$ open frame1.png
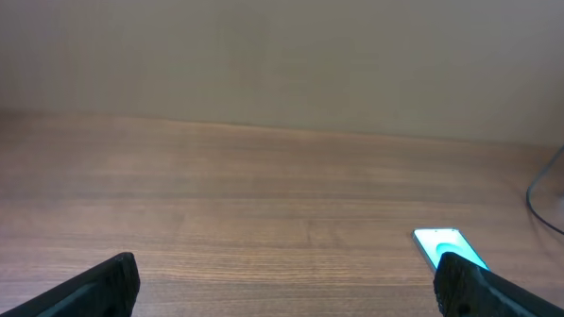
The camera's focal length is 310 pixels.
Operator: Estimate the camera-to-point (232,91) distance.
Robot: 61.4 cm
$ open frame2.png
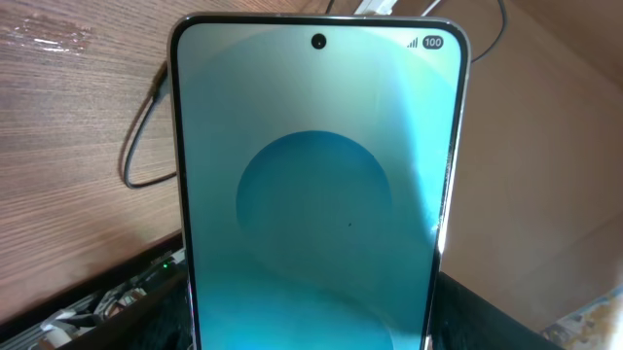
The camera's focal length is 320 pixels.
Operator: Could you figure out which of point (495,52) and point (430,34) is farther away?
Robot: point (495,52)
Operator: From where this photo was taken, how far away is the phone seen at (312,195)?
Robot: 8.1 cm
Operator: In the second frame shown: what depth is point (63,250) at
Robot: 31.7 cm
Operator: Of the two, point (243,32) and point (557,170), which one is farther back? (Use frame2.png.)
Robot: point (557,170)
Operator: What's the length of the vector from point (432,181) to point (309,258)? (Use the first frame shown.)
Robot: 30.3 cm
